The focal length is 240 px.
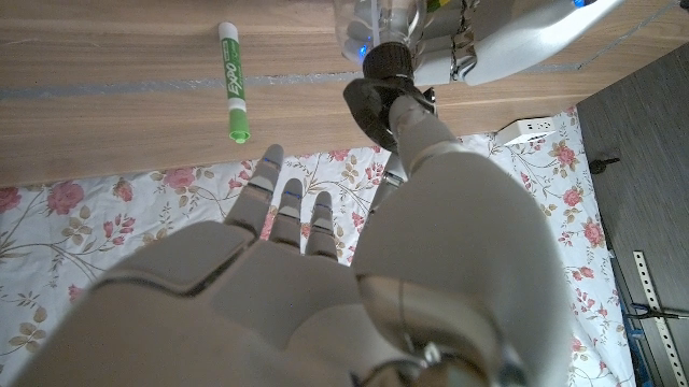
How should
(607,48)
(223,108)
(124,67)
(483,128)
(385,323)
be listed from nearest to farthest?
(385,323) → (124,67) → (223,108) → (607,48) → (483,128)

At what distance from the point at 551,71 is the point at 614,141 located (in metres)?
1.589

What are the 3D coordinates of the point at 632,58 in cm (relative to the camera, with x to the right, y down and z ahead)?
(60.4, -28.3, 51.0)

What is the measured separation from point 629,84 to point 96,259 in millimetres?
2471

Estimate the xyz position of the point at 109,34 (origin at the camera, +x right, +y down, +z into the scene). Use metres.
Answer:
(-0.235, -0.152, 0.235)

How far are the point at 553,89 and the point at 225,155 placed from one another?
30.28 inches

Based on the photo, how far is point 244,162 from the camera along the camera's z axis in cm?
56.8

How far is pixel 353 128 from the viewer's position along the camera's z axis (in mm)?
530

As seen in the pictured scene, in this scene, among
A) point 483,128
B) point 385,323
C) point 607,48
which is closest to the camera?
point 385,323

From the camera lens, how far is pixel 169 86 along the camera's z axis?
31.0 cm

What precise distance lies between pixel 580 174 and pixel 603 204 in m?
1.168

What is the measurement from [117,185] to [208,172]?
0.173 meters

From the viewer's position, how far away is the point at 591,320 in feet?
2.383

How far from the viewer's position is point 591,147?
5.234 feet

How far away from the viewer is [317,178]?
61.0 cm

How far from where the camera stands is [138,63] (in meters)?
0.270

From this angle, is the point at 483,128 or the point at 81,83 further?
the point at 483,128

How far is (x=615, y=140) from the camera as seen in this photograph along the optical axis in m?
1.480

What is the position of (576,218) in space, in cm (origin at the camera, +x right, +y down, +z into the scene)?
(73.5, 5.0, 77.2)

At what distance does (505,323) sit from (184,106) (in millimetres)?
434

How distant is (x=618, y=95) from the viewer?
1.463 m

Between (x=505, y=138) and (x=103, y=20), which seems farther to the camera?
(x=505, y=138)

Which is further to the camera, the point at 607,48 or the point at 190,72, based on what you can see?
the point at 607,48
